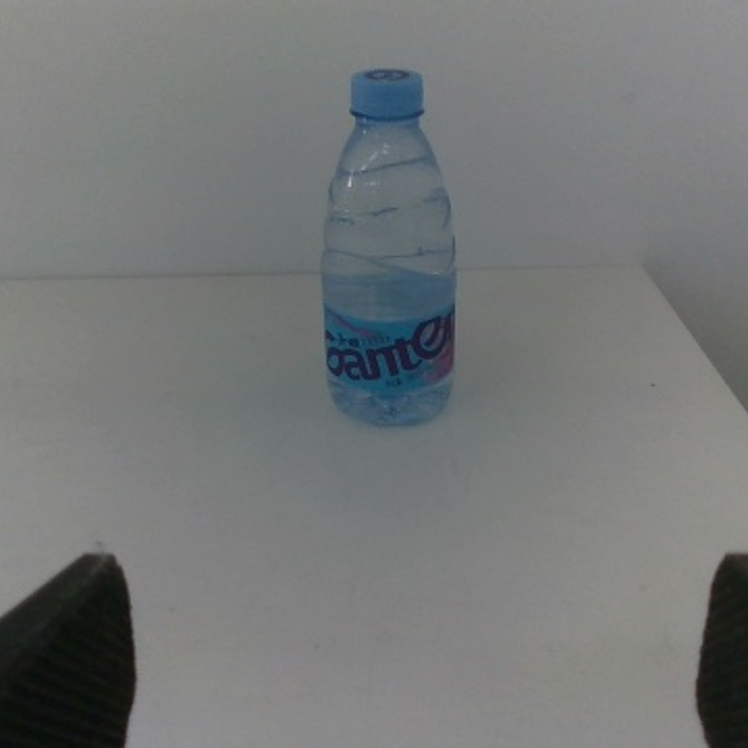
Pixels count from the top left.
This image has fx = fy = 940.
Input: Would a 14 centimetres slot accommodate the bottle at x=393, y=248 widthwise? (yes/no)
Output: yes
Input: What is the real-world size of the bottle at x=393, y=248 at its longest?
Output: ~16.5 centimetres
